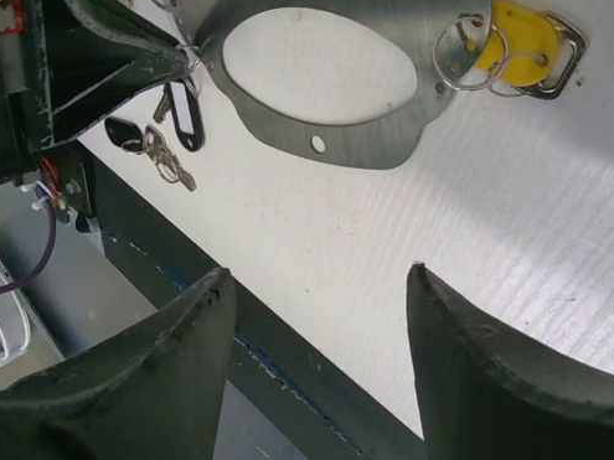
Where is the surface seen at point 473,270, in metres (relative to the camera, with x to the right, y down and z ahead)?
(0.068, 0.017, 0.218)

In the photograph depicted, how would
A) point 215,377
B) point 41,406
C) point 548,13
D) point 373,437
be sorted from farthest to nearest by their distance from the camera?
point 373,437 → point 548,13 → point 215,377 → point 41,406

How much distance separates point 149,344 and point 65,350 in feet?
2.651

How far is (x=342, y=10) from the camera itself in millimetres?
203

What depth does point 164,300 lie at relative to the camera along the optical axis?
46.4 centimetres

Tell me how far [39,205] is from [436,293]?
1.850 feet

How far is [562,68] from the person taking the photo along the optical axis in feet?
0.514

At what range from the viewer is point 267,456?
473 mm

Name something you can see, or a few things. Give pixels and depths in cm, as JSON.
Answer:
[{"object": "table", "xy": [319, 274], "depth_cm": 29.4}]

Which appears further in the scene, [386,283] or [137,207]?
[137,207]

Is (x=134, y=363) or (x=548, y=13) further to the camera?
(x=548, y=13)

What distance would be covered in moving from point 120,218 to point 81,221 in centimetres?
6.6

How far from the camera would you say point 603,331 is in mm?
189

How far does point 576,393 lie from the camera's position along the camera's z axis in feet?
0.207

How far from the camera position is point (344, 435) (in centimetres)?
35.8

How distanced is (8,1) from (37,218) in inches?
20.42

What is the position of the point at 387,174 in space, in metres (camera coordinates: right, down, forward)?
(0.034, -0.024, 0.227)

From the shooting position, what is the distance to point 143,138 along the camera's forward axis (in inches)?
14.10
